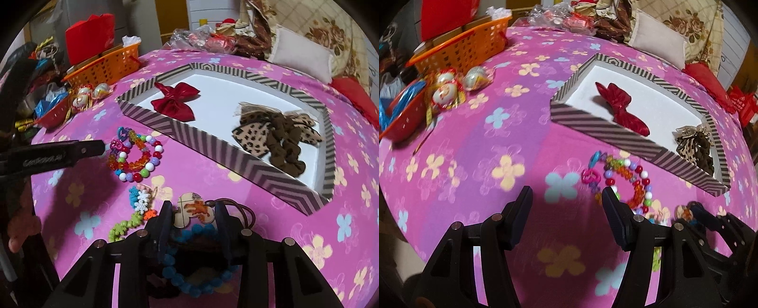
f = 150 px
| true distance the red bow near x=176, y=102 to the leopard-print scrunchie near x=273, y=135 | 14.8 cm |
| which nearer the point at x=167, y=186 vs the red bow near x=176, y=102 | the point at x=167, y=186 |
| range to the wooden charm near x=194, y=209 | 12.3 cm |
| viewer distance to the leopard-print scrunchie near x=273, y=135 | 14.6 cm |
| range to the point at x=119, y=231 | 11.5 cm |
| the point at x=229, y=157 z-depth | 13.4 cm |
